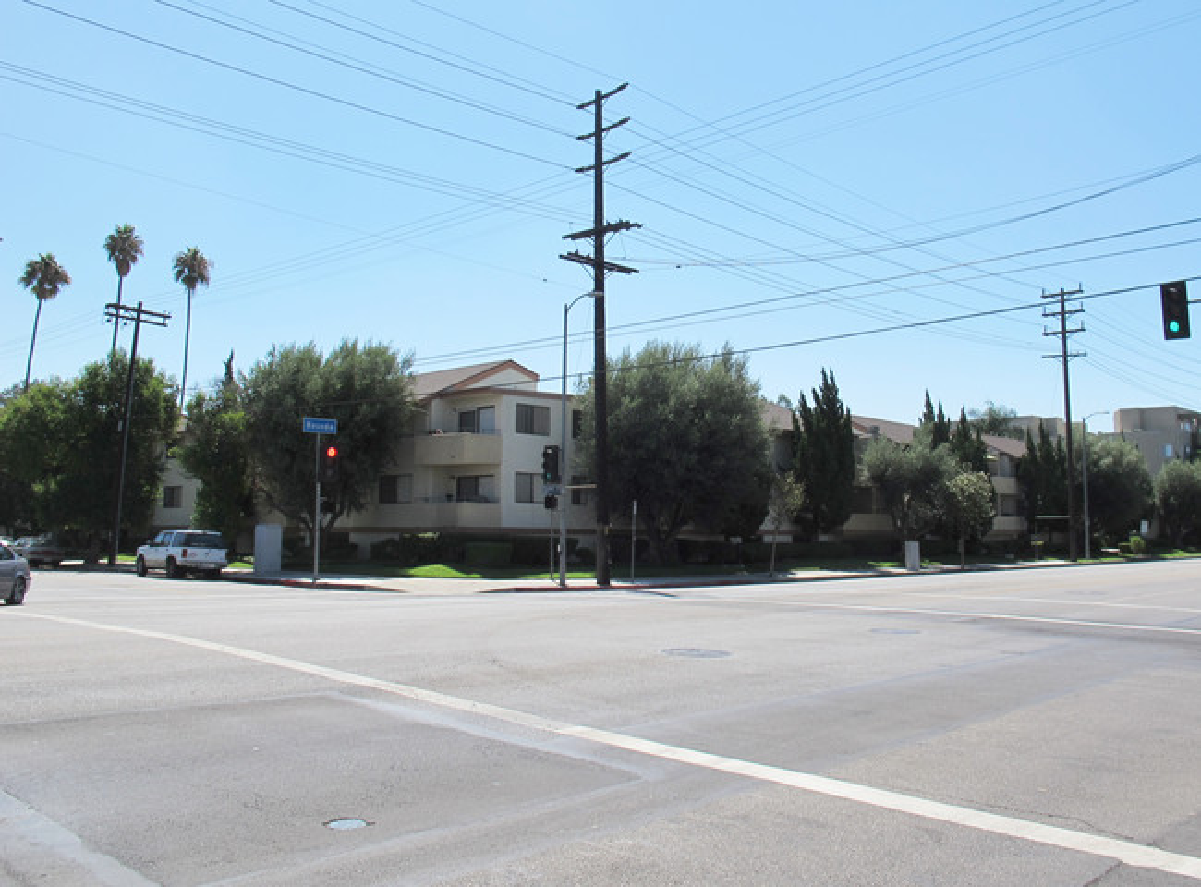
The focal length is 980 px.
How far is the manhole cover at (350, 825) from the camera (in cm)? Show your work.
Edge pixels: (325, 824), (368, 824)
True span: about 23.6 cm
Span in the image = 368 - 325 = 43 px
Depth = focal length * true span / span in the image = 980 * 23.6 / 43 = 537.9 cm
